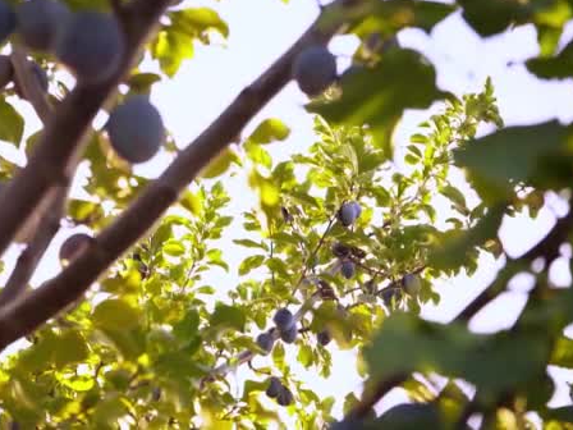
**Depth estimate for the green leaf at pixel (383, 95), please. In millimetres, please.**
Looks like 773 millimeters.

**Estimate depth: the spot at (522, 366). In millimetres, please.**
The spot at (522, 366) sits about 643 millimeters away.

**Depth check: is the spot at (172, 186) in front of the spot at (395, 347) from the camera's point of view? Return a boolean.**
false

